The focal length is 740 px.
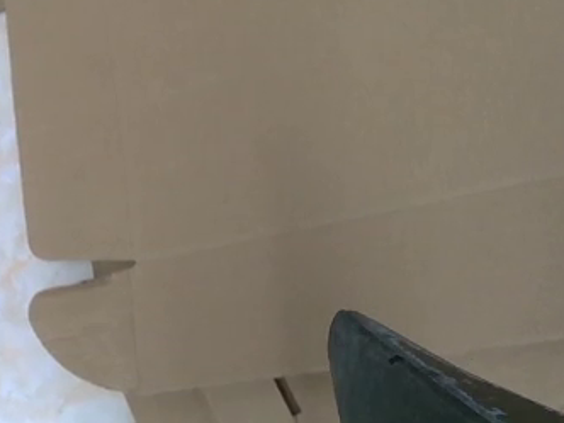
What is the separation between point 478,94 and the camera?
32.1cm

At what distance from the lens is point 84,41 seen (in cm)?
36.7

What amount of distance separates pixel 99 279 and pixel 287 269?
89 mm

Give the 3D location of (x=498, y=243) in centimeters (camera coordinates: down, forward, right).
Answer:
(1.3, 30.7, 8.1)

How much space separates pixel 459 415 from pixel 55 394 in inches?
11.87

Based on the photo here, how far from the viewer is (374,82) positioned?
0.332 m

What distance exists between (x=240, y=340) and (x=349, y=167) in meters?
0.088

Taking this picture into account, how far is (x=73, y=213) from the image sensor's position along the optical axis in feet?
1.148

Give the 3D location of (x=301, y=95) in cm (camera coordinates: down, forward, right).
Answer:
(-5.2, 33.8, 0.7)

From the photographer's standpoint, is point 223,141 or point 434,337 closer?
point 434,337

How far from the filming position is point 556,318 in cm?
29.9

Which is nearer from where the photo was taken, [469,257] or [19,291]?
[469,257]

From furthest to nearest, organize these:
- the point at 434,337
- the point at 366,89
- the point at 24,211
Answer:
the point at 24,211 → the point at 366,89 → the point at 434,337

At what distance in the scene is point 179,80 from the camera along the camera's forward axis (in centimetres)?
35.2

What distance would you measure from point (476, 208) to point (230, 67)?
4.93 inches

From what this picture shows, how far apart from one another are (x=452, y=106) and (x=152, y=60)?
0.140 meters

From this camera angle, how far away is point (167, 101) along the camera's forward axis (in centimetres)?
35.1

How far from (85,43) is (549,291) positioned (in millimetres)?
240

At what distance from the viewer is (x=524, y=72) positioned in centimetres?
31.9

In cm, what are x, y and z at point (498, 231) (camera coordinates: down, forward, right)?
(0.8, 30.8, 8.1)

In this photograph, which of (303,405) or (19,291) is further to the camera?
(19,291)

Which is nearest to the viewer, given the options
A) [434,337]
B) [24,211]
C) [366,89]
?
[434,337]

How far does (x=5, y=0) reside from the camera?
1.254ft
